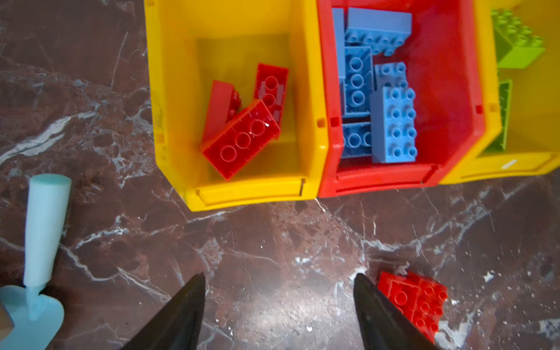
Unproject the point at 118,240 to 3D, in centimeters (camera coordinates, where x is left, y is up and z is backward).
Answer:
(17.0, -6.6, -20.7)

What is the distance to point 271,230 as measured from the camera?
0.216 meters

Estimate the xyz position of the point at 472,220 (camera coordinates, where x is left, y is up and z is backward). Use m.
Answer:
(-0.227, -0.051, -0.229)

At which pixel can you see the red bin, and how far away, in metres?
(382, 181), 0.187 metres

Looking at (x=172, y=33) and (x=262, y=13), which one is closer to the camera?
(x=172, y=33)

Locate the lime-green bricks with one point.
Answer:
(518, 45)

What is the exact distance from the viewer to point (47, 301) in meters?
0.194

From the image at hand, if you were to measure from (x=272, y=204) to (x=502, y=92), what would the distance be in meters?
0.239

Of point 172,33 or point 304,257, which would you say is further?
point 304,257

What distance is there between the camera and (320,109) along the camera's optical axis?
14.1cm

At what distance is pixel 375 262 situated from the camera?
22.2 centimetres

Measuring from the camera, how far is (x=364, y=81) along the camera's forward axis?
0.207 metres

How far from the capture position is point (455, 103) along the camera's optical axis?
161 millimetres

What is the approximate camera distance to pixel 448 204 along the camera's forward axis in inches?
8.97

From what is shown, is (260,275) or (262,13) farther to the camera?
(260,275)

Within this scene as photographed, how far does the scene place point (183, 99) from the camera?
0.533 feet

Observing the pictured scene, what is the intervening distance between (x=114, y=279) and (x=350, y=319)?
0.849ft

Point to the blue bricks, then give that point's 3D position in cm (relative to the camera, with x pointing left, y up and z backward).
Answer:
[394,124], at (-10.5, 4.2, -17.8)

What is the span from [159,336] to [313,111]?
0.444ft

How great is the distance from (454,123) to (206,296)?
28.1cm
